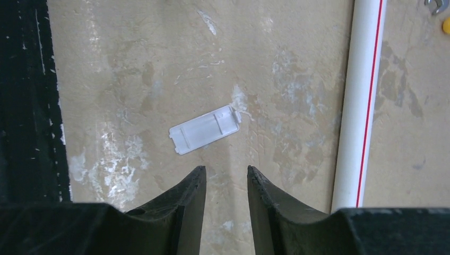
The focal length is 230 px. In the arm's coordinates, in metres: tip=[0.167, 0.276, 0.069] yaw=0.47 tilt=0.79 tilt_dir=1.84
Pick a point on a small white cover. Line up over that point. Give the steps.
Small white cover: at (194, 134)
Spot straight below the gripper: (215, 158)
Offset right in the picture ≈ -0.018 m
Offset up in the picture ≈ 0.022 m
Picture right, in the arm's axes = (cos(yaw), sin(yaw)) = (cos(0.47), sin(0.47)) = (0.892, 0.453)
Picture up, in the arm's axes = (-sin(yaw), cos(yaw)) = (-0.453, 0.892)
Move = offset right × picture right + offset up × picture up = -0.018 × (0.892, 0.453) + 0.022 × (-0.453, 0.892) = (-0.026, 0.011) m
Goal = tip + move = (0.167, 0.276) + (-0.026, 0.011) = (0.141, 0.287) m
Distance to move = √((-0.026)² + 0.011²) = 0.028 m
Lined up before the move (within 0.02 m)? 0.028 ≥ 0.02, so no
